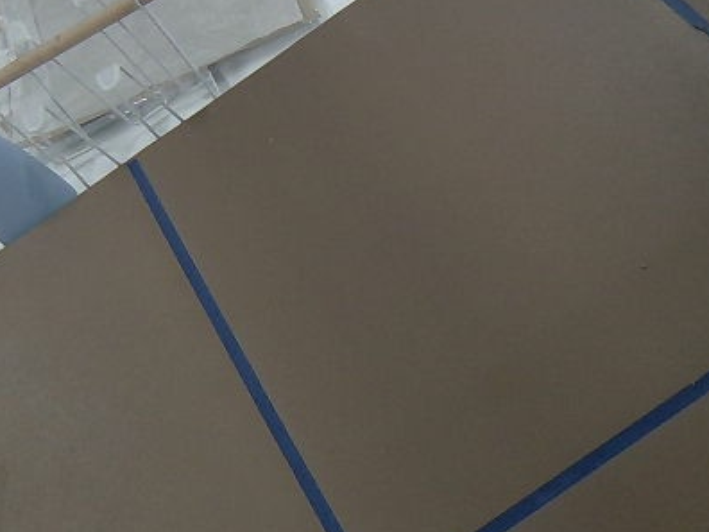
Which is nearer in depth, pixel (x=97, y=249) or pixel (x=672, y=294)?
Pixel (x=672, y=294)
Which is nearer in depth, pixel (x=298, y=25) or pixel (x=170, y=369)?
Pixel (x=170, y=369)
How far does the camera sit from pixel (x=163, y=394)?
601 mm
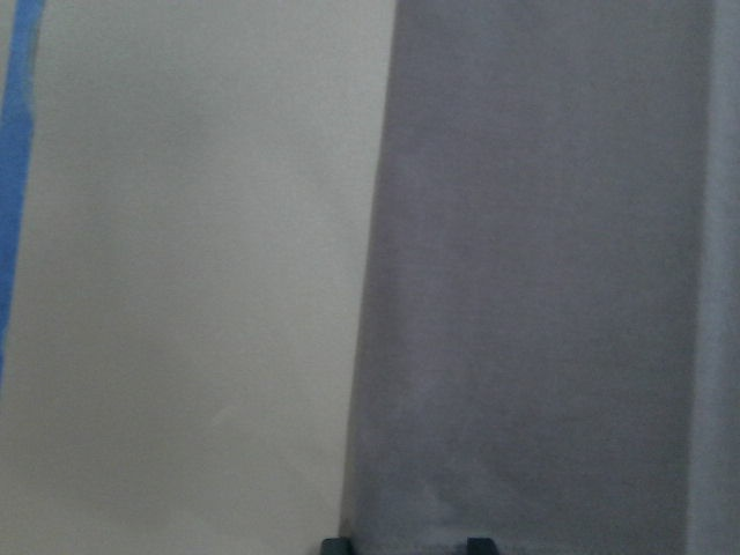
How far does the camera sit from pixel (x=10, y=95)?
161 mm
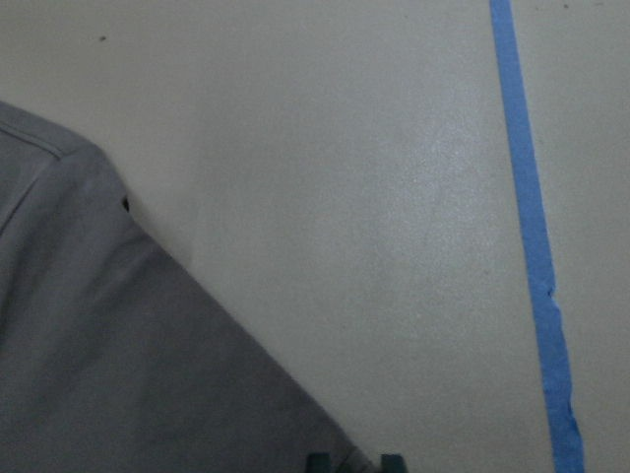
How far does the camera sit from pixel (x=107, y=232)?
206 mm
